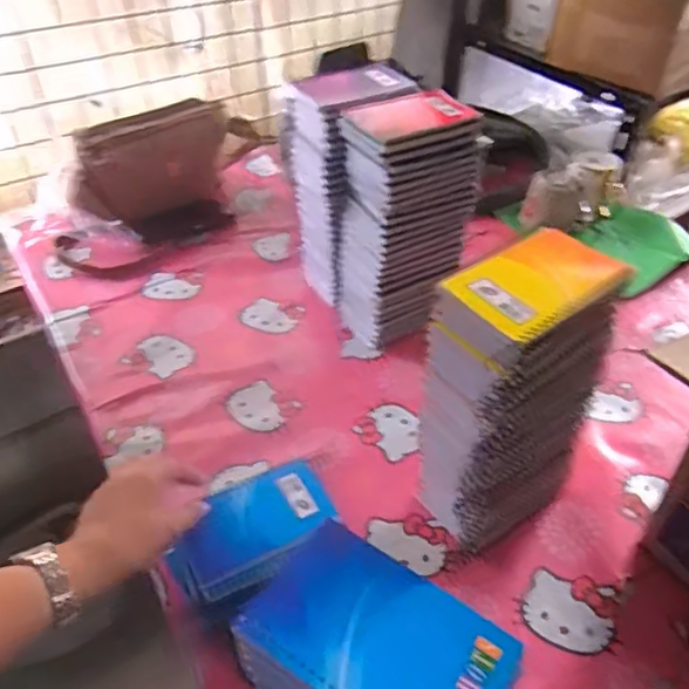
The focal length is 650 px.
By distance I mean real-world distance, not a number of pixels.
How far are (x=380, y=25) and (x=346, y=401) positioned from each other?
2.830ft

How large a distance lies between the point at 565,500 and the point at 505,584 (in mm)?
117

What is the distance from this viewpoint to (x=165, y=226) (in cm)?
101.3

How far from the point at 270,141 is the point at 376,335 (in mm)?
592

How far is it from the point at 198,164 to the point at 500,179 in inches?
20.77

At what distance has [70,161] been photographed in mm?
1090

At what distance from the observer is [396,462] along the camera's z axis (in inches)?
27.89

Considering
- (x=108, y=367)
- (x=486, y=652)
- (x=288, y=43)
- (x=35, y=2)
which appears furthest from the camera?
(x=288, y=43)

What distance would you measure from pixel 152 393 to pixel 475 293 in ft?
1.50

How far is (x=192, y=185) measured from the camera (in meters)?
1.08

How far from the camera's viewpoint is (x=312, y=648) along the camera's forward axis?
0.34 meters

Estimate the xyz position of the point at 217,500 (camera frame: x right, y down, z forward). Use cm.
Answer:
(-11.7, 14.5, 61.5)

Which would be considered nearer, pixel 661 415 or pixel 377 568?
pixel 377 568

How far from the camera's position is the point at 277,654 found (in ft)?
1.11

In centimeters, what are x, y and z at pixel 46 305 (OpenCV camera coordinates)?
(-40.3, -5.4, 90.4)

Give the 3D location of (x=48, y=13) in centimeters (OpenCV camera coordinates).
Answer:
(-43.3, -48.6, 97.0)

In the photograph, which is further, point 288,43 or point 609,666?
point 288,43

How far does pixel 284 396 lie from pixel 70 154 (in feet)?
2.01

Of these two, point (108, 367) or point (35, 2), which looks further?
point (35, 2)

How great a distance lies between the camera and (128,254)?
3.317 feet

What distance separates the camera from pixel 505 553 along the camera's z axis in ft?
2.04

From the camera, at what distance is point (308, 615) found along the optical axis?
347mm

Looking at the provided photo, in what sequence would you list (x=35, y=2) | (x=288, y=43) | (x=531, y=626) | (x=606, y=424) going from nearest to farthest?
(x=531, y=626) < (x=606, y=424) < (x=35, y=2) < (x=288, y=43)
